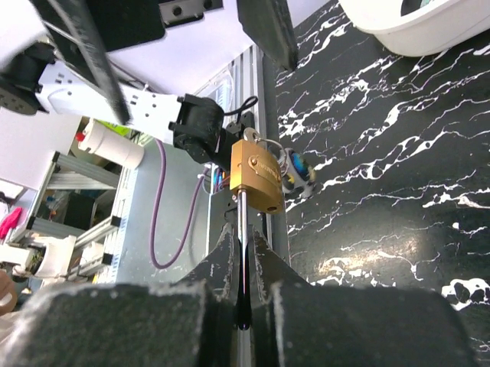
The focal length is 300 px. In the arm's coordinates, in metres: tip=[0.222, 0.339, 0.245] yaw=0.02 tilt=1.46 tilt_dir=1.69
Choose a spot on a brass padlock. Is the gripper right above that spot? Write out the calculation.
Brass padlock: at (256, 171)
Going straight down, the gripper lands at: (397, 297)
Offset right in the picture ≈ 0.019 m, ignoring height (the point only appears left of the landing spot because of the viewpoint)
Offset up in the picture ≈ 0.017 m
Picture right, in the arm's axes = (cos(yaw), sin(yaw)) = (cos(0.02), sin(0.02)) = (1.000, 0.020)
Picture up, in the arm's axes = (-sin(yaw), cos(yaw)) = (-0.020, 1.000)
Move = offset right × picture right + offset up × picture up = 0.019 × (1.000, 0.020) + 0.017 × (-0.020, 1.000) = (0.019, 0.017) m
New position = tip + move = (0.222, 0.339) + (0.019, 0.017) = (0.241, 0.356) m
Length of the move = √(0.019² + 0.017²) = 0.025 m
Lined up (within 0.02 m)? 0.025 ≥ 0.02, so no
